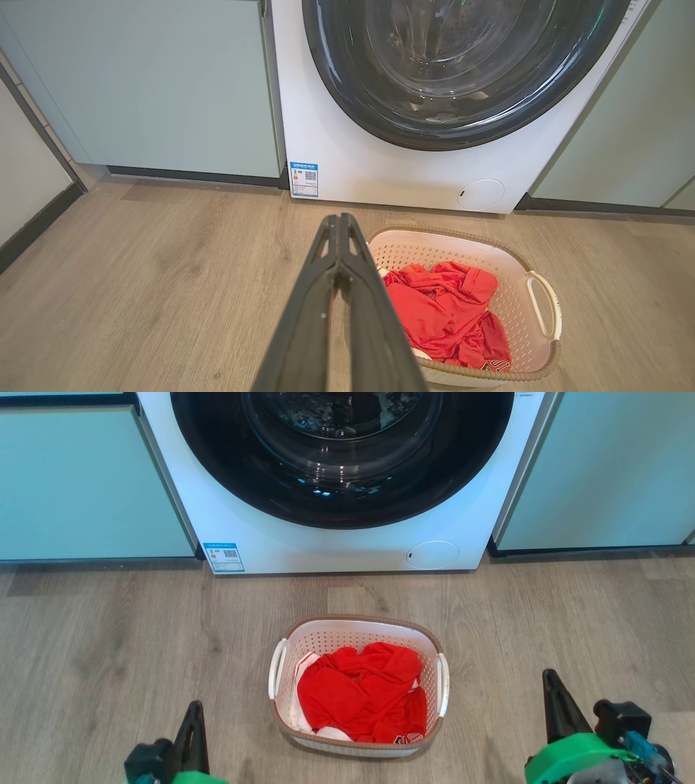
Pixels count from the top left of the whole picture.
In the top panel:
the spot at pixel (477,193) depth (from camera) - 675 millimetres
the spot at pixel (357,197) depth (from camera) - 710 millimetres
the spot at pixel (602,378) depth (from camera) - 461 millimetres
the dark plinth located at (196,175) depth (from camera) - 719 millimetres
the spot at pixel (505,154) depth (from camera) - 591 millimetres
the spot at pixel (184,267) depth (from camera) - 587 millimetres
